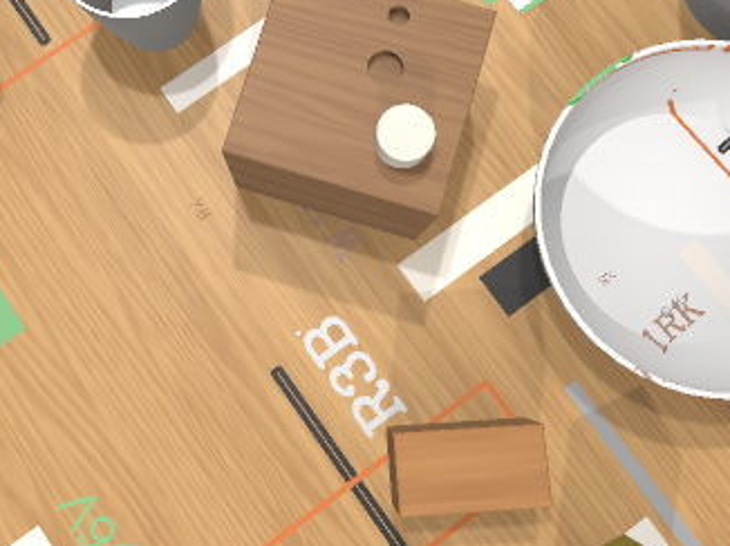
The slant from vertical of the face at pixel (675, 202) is 90 degrees.
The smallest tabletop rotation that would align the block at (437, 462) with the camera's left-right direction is 4 degrees.
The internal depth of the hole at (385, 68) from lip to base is 0.3 cm.
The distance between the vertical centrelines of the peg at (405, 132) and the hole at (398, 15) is 4.3 cm.
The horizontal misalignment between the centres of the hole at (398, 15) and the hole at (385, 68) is 1.9 cm.
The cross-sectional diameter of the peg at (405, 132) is 1.8 cm.
